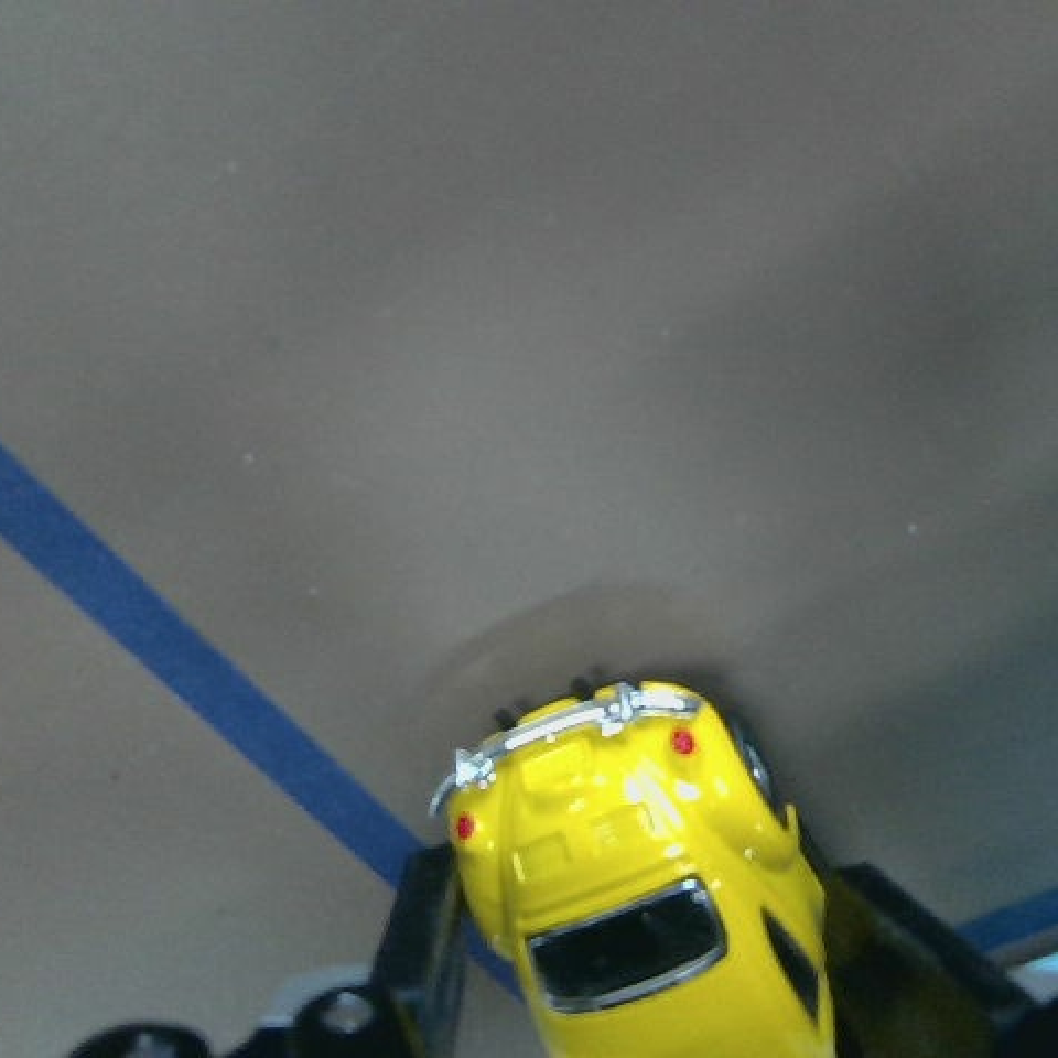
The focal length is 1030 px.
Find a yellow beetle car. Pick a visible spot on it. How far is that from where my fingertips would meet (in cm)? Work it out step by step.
Where the fingertips would meet: pixel (646, 898), depth ≈ 16.0 cm
Yellow beetle car: pixel (638, 876), depth ≈ 12.5 cm
Forward = object depth − fingertip depth = 12.5 − 16.0 = -3.5 cm
Right of the fingertips ≈ -0.4 cm
Down from the fingertips ≈ -1.5 cm
Distance = √(forward² + right² + down²) = √((-3.5)² + (-0.4)² + (-1.5)²) = 3.8 cm
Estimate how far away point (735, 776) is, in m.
0.13
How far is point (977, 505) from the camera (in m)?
0.13
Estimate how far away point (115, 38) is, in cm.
10.3
